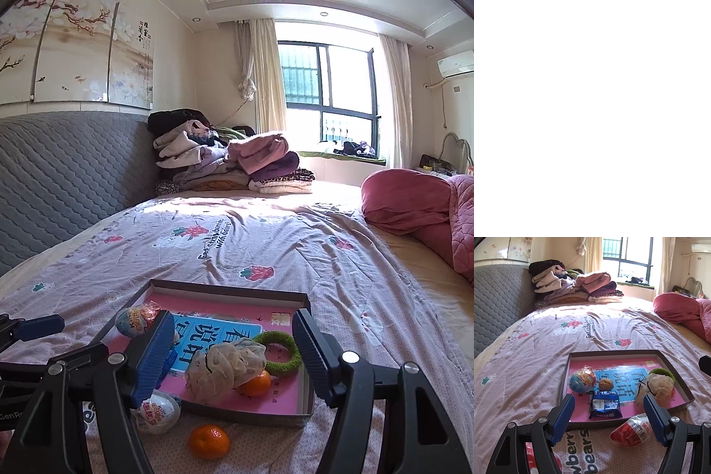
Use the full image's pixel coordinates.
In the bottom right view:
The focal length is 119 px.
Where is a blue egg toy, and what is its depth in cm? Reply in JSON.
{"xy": [582, 380], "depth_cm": 24.5}
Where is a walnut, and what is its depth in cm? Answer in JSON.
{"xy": [606, 383], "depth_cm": 26.7}
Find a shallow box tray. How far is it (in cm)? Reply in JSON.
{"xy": [672, 370], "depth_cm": 32.6}
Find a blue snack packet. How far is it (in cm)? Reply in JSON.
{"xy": [605, 404], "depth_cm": 22.4}
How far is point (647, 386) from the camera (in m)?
0.234
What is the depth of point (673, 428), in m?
0.067
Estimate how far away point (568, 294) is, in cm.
104.6
